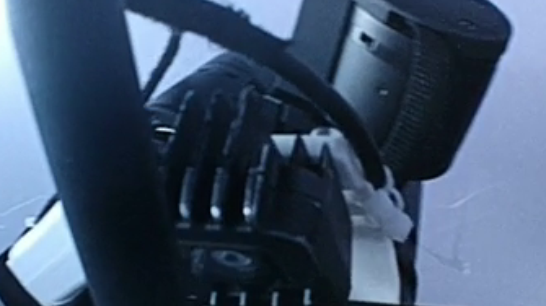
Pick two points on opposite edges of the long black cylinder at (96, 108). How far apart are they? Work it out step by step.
Actual size ≈ 1.0 cm
Edge pixels: (37, 122), (141, 99)
Apparent size = sqrt((141 - 37)^2 + (122 - 99)^2) = 107 px
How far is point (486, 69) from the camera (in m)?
0.151
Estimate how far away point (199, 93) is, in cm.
9.3
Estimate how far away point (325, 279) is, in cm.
9.4
